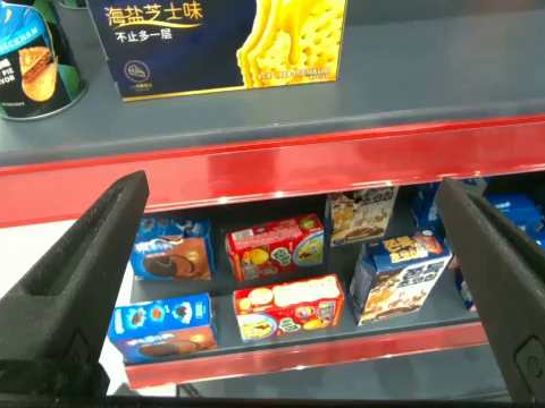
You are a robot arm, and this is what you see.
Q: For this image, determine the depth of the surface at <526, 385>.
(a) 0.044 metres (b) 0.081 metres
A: (b) 0.081 metres
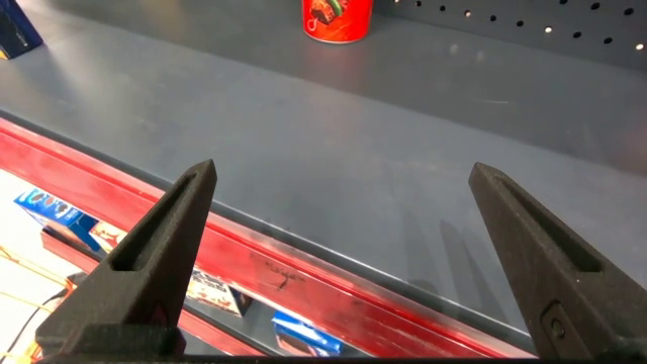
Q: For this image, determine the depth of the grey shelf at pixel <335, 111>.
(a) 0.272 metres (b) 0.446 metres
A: (a) 0.272 metres
